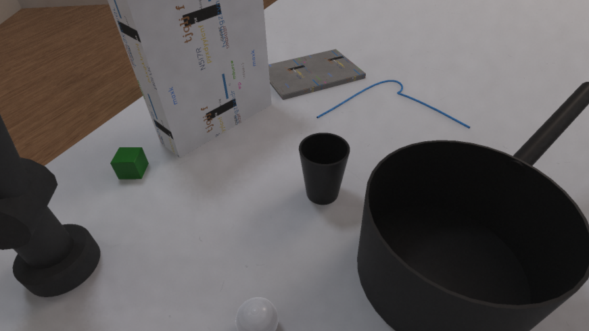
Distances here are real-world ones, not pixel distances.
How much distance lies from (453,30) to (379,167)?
0.707m

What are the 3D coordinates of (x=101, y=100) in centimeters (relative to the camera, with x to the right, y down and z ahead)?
(-124.3, -42.1, 227.8)

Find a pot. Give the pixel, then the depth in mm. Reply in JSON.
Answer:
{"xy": [473, 236], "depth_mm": 441}

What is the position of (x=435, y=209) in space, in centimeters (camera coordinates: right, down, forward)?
(19.1, 5.9, 47.5)

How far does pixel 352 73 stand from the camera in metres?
0.732

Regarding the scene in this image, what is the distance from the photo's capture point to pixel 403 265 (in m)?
0.291

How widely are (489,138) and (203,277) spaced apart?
498mm

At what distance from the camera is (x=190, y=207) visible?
49.3 cm

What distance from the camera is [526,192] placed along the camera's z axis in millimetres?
385

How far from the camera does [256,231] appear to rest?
18.12 inches

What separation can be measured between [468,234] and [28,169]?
500 mm

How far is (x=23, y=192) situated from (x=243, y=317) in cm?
23.9

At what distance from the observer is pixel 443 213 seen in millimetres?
468

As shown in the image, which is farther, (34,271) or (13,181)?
(34,271)

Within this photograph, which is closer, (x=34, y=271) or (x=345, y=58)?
(x=34, y=271)

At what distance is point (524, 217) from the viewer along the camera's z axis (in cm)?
39.7

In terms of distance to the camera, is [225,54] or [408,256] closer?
[408,256]

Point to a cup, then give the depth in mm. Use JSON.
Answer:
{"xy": [323, 175], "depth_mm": 439}

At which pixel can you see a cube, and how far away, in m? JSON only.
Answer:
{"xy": [130, 163], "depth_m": 0.513}

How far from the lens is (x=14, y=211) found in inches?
12.53
